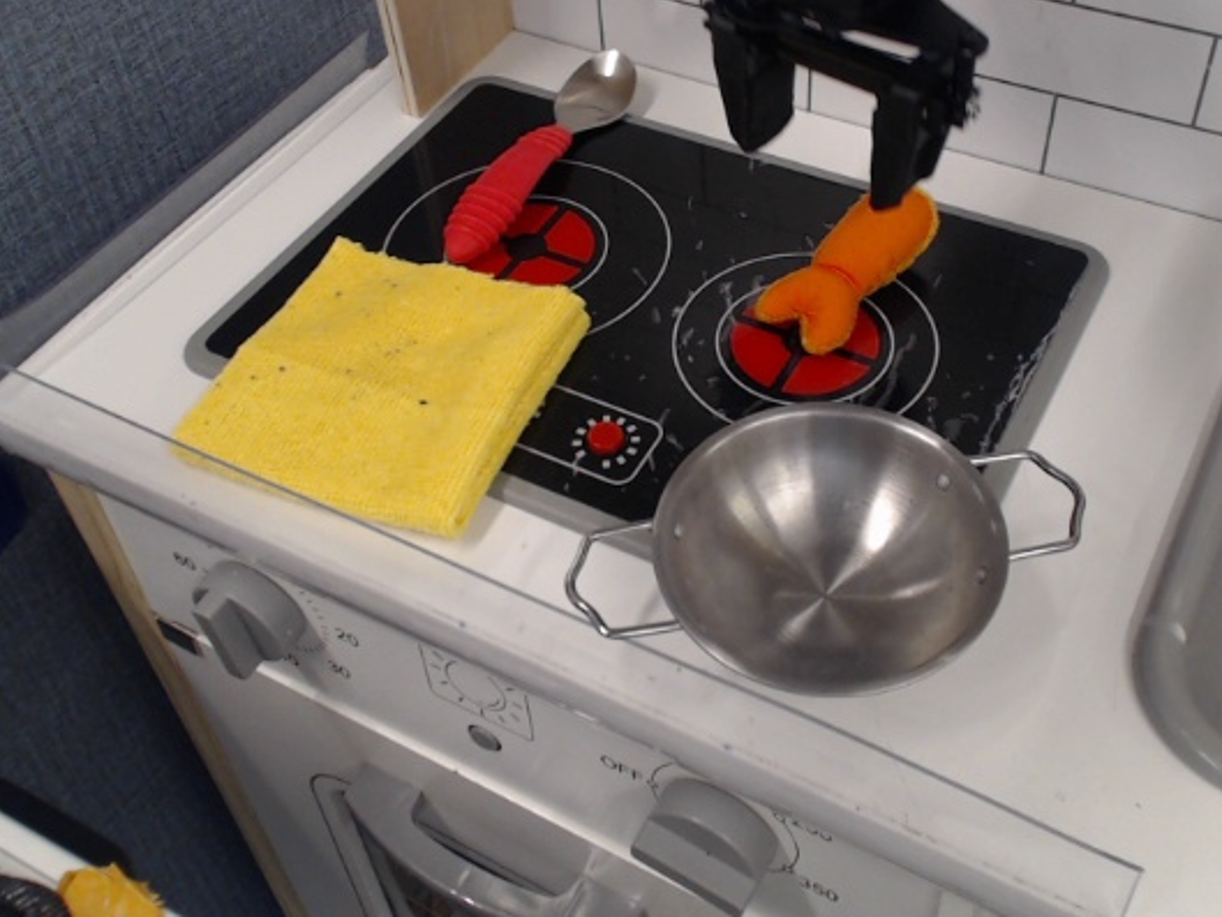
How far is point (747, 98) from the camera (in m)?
0.47
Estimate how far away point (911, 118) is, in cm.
42.7
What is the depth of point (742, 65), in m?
0.46
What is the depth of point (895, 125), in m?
0.43
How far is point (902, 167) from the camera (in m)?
0.44
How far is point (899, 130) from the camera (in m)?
0.43
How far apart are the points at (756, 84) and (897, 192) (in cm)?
6.3
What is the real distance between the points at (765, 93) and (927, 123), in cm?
7.0
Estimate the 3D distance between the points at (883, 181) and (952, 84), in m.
0.04
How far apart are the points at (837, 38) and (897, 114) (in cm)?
4.0
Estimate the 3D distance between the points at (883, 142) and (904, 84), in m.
0.02
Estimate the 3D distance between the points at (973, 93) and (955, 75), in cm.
1.1
